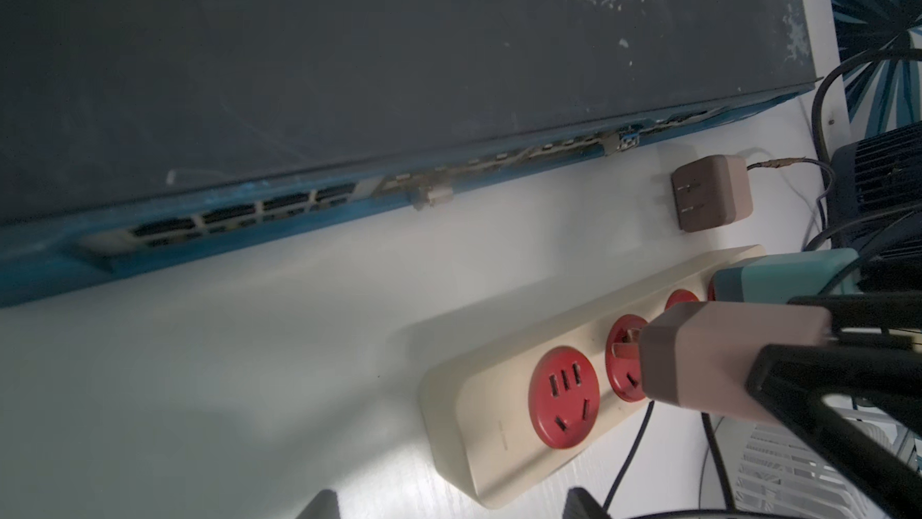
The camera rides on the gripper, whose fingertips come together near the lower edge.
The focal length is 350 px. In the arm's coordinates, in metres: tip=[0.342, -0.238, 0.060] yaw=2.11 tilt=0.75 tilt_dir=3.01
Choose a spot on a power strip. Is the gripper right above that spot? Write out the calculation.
Power strip: pixel (480, 393)
Going straight down, the gripper lands at: (393, 456)
Error right in the picture ≈ 0.020 m
Error up in the picture ≈ 0.024 m
Picture right, in the arm's axes = (cos(yaw), sin(yaw)) = (cos(2.11), sin(2.11)) = (-0.513, 0.858)
Picture up, in the arm's axes = (-sin(yaw), cos(yaw)) = (-0.858, -0.513)
Move = error right × picture right + error up × picture up = 0.020 × (-0.513, 0.858) + 0.024 × (-0.858, -0.513) = (-0.031, 0.005) m
Goal = tip + move = (0.342, -0.238) + (-0.031, 0.005) = (0.311, -0.233) m
Length of the move = √((-0.031)² + 0.005²) = 0.031 m
Lined up (within 0.02 m)? 0.031 ≥ 0.02, so no
